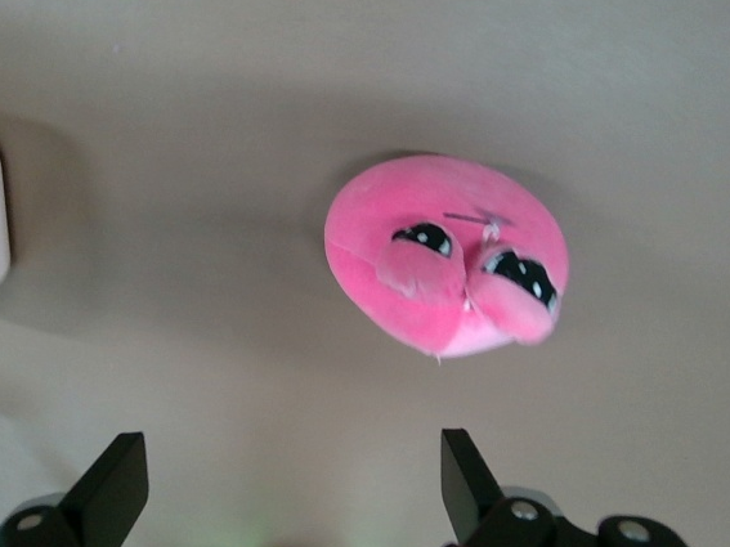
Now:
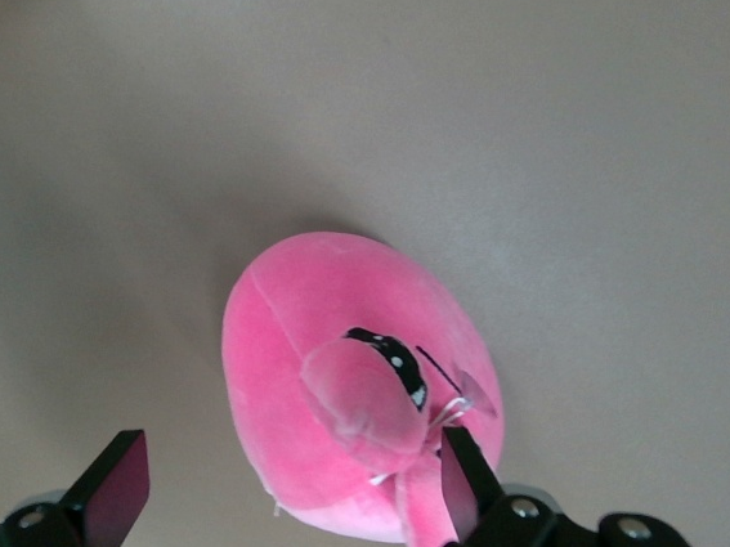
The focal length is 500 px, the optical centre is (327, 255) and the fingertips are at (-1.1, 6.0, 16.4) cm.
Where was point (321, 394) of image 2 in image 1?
[389, 282]
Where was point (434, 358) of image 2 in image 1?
[459, 213]
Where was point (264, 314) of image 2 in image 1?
[347, 256]
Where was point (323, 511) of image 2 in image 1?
[455, 342]
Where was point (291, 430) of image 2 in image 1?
[404, 310]
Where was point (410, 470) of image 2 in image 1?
[468, 290]
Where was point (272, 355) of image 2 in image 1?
[366, 276]
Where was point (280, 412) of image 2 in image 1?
[392, 304]
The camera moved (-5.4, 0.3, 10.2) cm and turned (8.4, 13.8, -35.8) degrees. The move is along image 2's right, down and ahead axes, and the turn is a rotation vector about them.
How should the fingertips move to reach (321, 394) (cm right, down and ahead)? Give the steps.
In image 1: (389, 282)
Lens distortion: small
Without the rotation = (389, 282) rotated by (-8.4, -13.8, 35.8) degrees = (224, 348)
Disparity in x = 224 - 321 = -97 px
Pixels from centre = 224 - 327 = -103 px
Depth = (focal length * move right - pixels from centre * move ahead) / disparity = (500 * (-5.4) - (-103) * 10.2) / (-97) = (-2700 - (-1050.6)) / (-97) = -1649.4 / (-97) = 17.0 cm
Right of the camera = (x - centre x) * depth / focal length = (321 - 327) * 17.0 / 500 = -0.2 cm
Down from the camera = (y - centre y) * depth / focal length = (394 - 255) * 17.0 / 500 = 4.7 cm
From the fingertips = (right, down, depth) - fingertips = (-0.2, 4.7, 17.0) - (-1.1, 6.0, 16.4) = (0.9, -1.3, 0.6) cm
Would the fingertips close on that exact spot? maybe
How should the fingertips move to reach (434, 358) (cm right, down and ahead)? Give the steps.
In image 1: (459, 213)
Lens distortion: small
Without the rotation = (459, 213) rotated by (-8.4, -13.8, 35.8) degrees = (321, 329)
Disparity in x = 321 - 434 = -113 px
Pixels from centre = 321 - 327 = -6 px
Depth = (focal length * move right - pixels from centre * move ahead) / disparity = (500 * (-5.4) - (-6) * 10.2) / (-113) = (-2700 - (-61.2)) / (-113) = -2638.8 / (-113) = 23.4 cm
Right of the camera = (x - centre x) * depth / focal length = (434 - 327) * 23.4 / 500 = 5.0 cm
Down from the camera = (y - centre y) * depth / focal length = (358 - 255) * 23.4 / 500 = 4.8 cm
From the fingertips = (right, down, depth) - fingertips = (5.0, 4.8, 23.4) - (-1.1, 6.0, 16.4) = (6.1, -1.2, 7.0) cm
Would the fingertips close on that exact spot? no
